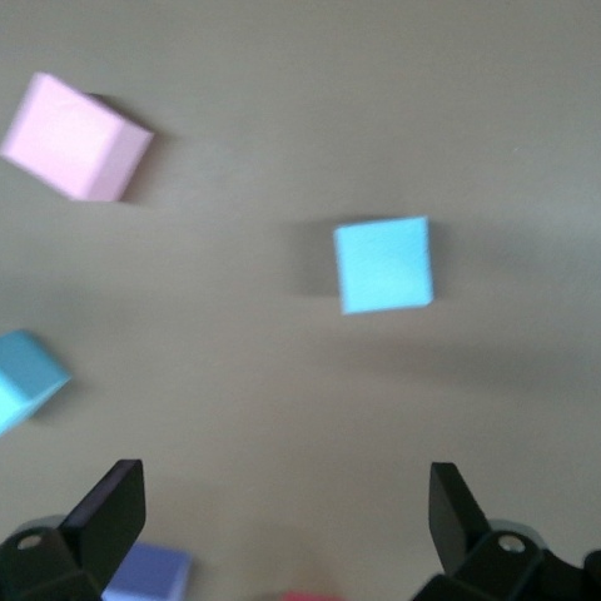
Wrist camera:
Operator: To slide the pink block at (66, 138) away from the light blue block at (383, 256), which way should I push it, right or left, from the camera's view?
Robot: Left
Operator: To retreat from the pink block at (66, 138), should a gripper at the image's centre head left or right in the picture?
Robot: Right
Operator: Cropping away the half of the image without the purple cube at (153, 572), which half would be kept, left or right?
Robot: Left
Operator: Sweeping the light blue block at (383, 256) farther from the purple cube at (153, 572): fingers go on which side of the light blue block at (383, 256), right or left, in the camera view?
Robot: Left
